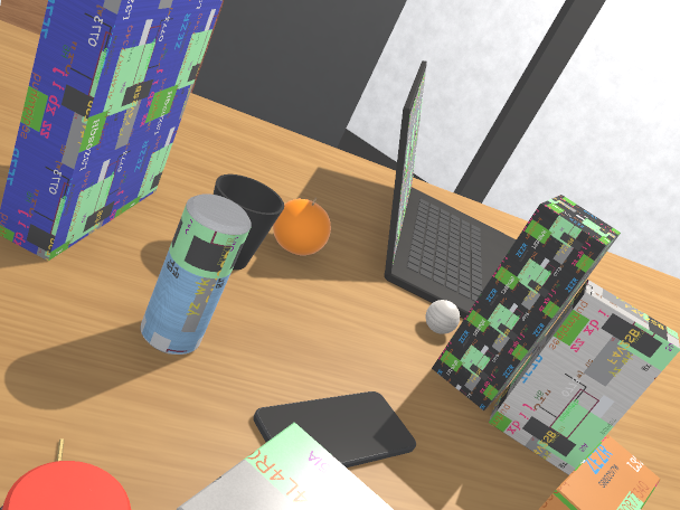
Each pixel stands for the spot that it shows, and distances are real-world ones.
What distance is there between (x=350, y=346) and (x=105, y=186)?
0.287 m

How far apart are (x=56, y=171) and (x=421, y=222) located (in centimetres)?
58.7

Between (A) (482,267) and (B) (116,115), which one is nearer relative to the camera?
(B) (116,115)

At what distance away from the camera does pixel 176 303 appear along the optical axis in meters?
0.542

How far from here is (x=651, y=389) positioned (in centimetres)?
92.1

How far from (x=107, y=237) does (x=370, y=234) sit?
387mm

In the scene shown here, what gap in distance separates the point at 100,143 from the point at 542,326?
1.442 feet

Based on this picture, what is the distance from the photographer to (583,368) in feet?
2.083

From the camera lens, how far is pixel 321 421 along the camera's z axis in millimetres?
572

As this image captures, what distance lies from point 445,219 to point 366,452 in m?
0.585

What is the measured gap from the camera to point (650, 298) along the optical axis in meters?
1.243

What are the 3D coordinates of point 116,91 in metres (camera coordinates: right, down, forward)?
(-0.185, -0.136, 0.562)

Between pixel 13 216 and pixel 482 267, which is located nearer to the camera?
pixel 13 216

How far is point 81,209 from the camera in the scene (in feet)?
2.014

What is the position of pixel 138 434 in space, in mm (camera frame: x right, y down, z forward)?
(-146, 130, 489)

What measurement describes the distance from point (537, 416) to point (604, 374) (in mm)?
80

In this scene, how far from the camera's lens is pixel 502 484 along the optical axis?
61.8 cm

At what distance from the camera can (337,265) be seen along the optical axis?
0.828 meters

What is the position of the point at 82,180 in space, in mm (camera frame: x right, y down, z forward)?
(-222, -64, 586)

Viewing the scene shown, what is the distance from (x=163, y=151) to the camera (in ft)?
2.441
